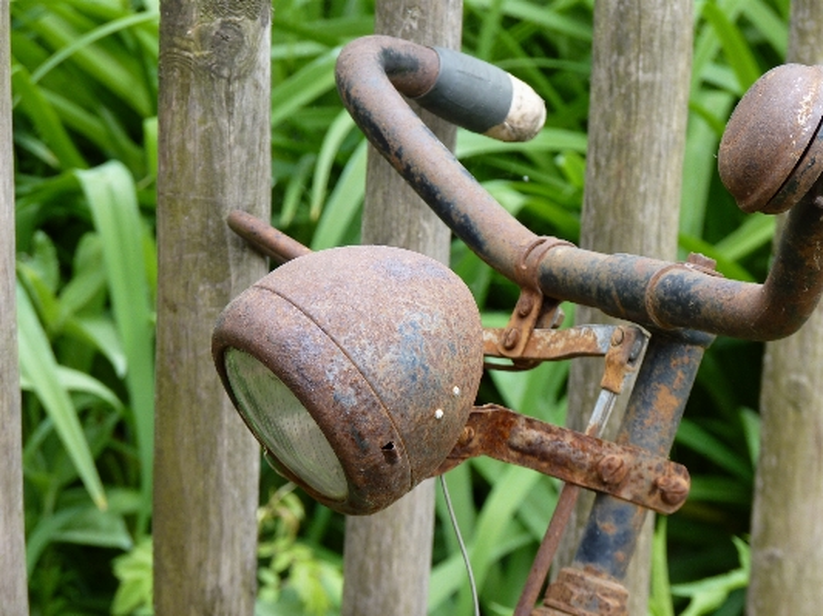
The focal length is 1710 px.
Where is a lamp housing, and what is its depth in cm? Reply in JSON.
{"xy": [354, 369], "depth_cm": 59.4}
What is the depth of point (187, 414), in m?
0.873
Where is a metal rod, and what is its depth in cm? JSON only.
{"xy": [650, 437], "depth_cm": 69.5}
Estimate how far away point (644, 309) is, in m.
0.668
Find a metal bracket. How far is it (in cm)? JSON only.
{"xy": [572, 457], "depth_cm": 68.9}
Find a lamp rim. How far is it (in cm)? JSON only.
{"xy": [318, 397], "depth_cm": 59.2}
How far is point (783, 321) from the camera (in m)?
0.622
